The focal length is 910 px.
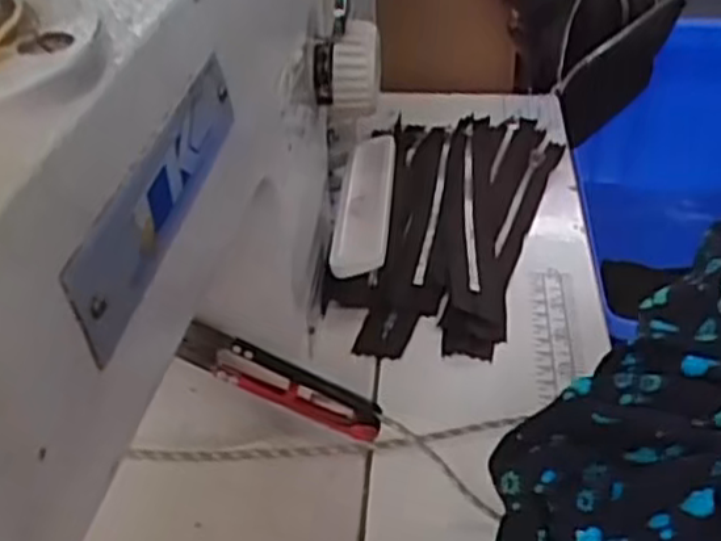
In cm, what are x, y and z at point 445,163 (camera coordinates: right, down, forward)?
(5.1, -6.4, 54.6)

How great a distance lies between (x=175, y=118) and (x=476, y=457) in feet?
0.723

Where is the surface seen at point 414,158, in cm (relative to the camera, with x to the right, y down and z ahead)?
(3.4, -7.0, 56.7)

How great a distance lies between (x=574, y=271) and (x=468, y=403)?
12.0 cm

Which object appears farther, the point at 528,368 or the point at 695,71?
the point at 695,71

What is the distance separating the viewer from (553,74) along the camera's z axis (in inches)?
24.58

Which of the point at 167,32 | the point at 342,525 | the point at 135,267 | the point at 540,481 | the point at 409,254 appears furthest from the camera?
the point at 409,254

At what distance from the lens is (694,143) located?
0.925m

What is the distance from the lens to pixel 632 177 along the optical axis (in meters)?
0.916

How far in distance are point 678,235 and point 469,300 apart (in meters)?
0.657

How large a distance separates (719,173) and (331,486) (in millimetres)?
771

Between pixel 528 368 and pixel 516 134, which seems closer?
pixel 528 368

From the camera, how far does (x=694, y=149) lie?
0.930 meters

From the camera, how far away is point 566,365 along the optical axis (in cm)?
42.8

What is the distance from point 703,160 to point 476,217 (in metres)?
0.547

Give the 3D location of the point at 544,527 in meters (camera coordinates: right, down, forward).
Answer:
(0.054, 0.075, 0.267)

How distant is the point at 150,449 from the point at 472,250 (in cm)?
19.7

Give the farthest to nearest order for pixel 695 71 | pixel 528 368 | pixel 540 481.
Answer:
pixel 695 71
pixel 528 368
pixel 540 481

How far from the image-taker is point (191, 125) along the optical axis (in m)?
0.228

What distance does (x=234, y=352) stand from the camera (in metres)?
0.349

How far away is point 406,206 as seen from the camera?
1.717ft

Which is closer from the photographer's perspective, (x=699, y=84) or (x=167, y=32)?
(x=167, y=32)

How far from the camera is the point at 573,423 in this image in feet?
0.971
